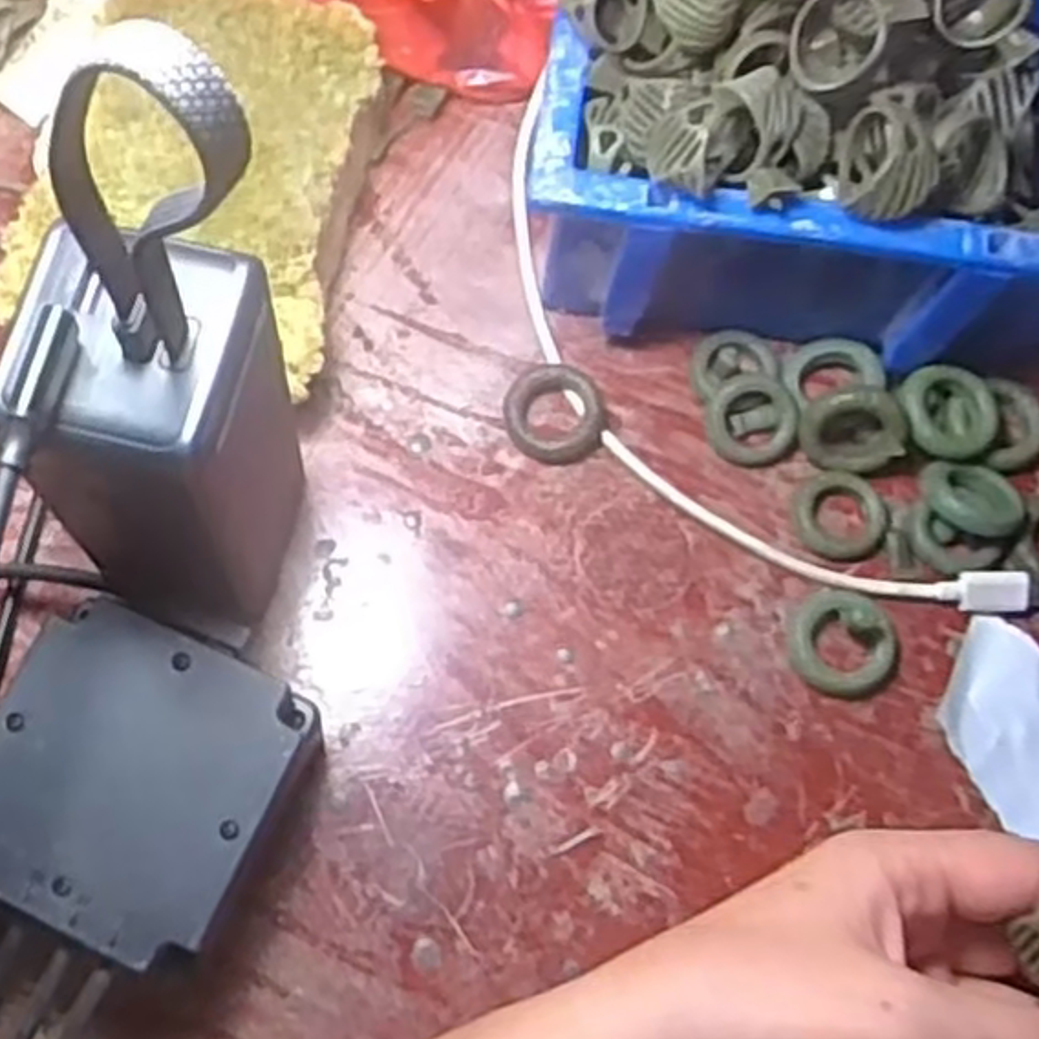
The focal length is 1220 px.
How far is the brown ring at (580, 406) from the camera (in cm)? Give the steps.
Opposite edges: (501, 414), (607, 414)
Physical size ≈ 3.4 cm
Size in pixels = 607 - 501 = 106 px
Distance = focal length * physical size / size in pixels = 1220 * 3.4 / 106 = 39.1 cm
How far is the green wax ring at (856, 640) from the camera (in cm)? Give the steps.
Opposite edges: (785, 645), (901, 645)
Physical size ≈ 3.4 cm
Size in pixels = 901 - 785 = 116 px
Distance = focal length * physical size / size in pixels = 1220 * 3.4 / 116 = 35.8 cm
